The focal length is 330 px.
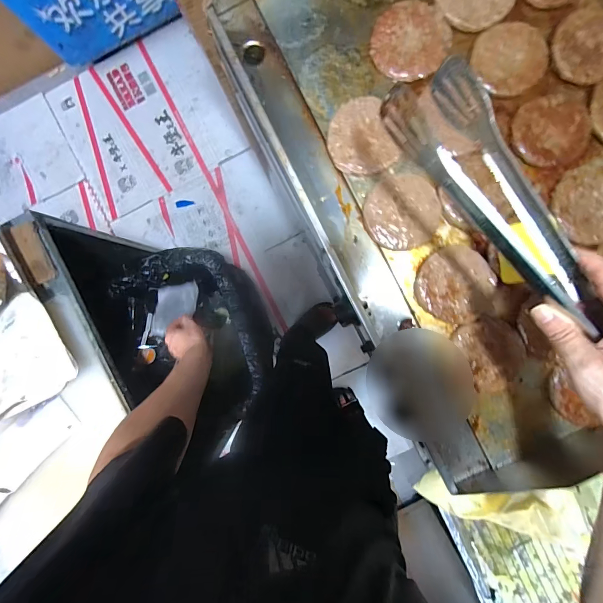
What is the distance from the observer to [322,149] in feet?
1.493

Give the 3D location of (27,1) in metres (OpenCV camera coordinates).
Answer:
(-0.752, -0.824, 0.916)

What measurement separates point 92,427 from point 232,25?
66.4 centimetres

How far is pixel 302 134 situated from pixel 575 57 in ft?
1.142

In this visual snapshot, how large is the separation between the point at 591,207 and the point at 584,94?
142mm

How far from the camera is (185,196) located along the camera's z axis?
1.307 m

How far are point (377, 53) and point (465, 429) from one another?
51.1cm

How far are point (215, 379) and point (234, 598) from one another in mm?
719

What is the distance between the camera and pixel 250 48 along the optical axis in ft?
1.508

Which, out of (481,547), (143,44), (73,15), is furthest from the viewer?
(143,44)

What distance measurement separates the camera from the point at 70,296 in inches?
22.75

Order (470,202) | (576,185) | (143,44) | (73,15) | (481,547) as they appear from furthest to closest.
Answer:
(143,44) > (73,15) > (481,547) > (576,185) > (470,202)

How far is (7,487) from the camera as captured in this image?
0.563m

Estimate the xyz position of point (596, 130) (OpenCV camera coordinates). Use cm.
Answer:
(37.2, -21.5, 42.1)

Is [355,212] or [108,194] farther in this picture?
[108,194]

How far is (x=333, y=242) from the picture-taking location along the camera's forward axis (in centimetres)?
46.5

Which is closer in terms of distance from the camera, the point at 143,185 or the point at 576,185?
the point at 576,185

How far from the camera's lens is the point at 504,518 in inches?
21.20

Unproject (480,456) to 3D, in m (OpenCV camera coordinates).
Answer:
(0.245, 0.212, 0.456)

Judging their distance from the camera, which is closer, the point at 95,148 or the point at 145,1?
the point at 145,1

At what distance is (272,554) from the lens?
8.76 inches

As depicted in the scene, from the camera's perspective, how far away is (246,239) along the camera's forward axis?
4.326 feet

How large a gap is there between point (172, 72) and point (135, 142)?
0.291 m
